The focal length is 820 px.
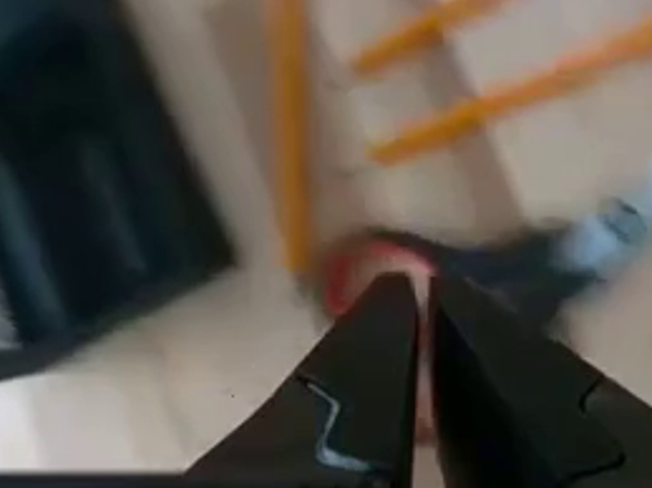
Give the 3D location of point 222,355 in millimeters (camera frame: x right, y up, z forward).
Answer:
(-38, -41, 313)

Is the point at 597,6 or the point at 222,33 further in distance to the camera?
the point at 222,33

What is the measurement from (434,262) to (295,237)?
54 millimetres

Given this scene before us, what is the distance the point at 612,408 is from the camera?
69 millimetres

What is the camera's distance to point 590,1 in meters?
0.26

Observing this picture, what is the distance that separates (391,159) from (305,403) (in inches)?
8.77

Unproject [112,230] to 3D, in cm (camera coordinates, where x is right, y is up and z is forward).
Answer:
(-8.4, 0.6, 32.5)

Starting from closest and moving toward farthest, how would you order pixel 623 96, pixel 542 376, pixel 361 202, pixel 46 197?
pixel 542 376
pixel 623 96
pixel 361 202
pixel 46 197

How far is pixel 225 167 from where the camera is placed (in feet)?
1.02

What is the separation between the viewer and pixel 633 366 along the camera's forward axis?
261 mm

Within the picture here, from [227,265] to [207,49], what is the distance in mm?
84

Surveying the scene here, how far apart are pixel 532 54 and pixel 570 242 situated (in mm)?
65

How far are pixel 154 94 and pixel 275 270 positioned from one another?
0.08 meters

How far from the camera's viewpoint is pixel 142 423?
0.33m

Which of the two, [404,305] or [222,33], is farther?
[222,33]

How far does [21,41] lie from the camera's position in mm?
308

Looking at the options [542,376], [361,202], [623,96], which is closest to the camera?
[542,376]

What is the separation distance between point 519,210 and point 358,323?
196 millimetres

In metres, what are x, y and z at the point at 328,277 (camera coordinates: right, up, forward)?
(0.001, -0.012, 0.297)

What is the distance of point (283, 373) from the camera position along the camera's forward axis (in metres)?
0.30

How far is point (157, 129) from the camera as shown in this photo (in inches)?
12.03

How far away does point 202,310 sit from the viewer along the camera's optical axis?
317 millimetres
